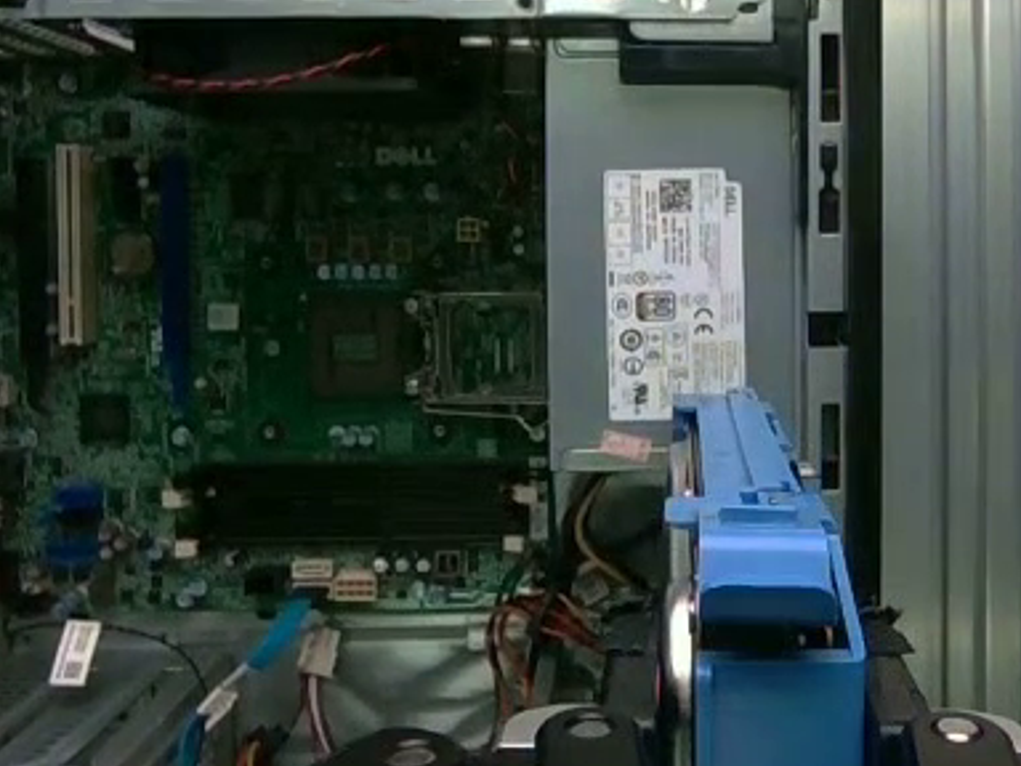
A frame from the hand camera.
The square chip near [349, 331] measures 38 millimeters across.
